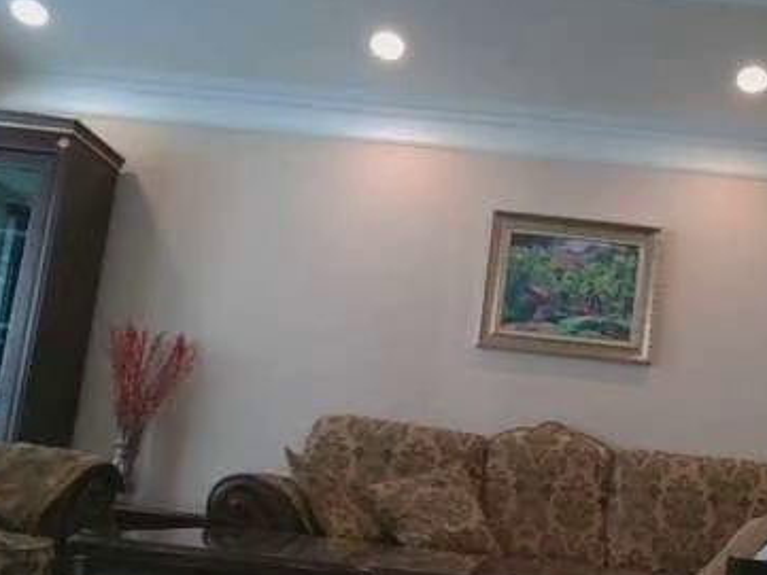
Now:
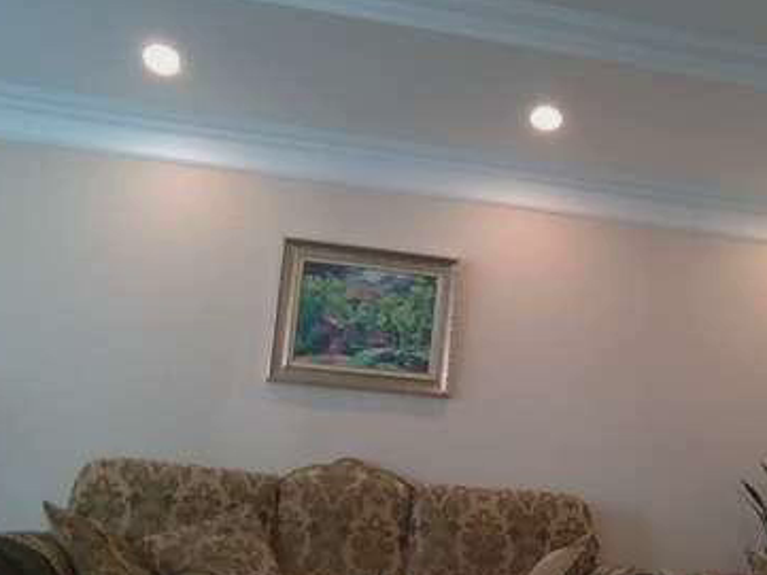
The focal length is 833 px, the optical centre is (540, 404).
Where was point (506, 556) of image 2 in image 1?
[707, 522]
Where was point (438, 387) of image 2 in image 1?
[640, 354]
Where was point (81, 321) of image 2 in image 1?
[315, 291]
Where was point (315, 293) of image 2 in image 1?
[522, 263]
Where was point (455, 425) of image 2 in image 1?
[656, 392]
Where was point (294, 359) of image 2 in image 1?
[501, 326]
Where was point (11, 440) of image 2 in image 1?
[256, 398]
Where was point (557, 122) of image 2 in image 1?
[764, 83]
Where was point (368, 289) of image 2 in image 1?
[572, 259]
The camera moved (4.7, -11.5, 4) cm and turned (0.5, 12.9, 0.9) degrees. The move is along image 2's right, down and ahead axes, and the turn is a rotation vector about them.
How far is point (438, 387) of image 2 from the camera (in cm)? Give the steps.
In image 1: (640, 354)
Lens distortion: small
Corrected for the turn = (640, 354) rotated by (-0.5, -12.9, -0.9) degrees = (451, 361)
Parallax in y = 361 - 387 = -26 px
Pixels from centre = 361 - 404 = -43 px
Depth = (focal length × move down - pixels from centre × move ahead) / parallax = (833 × (-11.5) - (-43) × 4) / (-26) = (-9579.5 - (-172)) / (-26) = -9407.5 / (-26) = 361.8 cm
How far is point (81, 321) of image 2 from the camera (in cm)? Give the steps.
In image 1: (315, 291)
Lens distortion: small
Corrected for the turn = (315, 291) rotated by (-0.5, -12.9, -0.9) degrees = (95, 294)
Parallax in y = 294 - 321 = -27 px
Pixels from centre = 294 - 404 = -110 px
Depth = (focal length × move down - pixels from centre × move ahead) / parallax = (833 × (-11.5) - (-110) × 4) / (-27) = (-9579.5 - (-440)) / (-27) = -9139.5 / (-27) = 338.5 cm
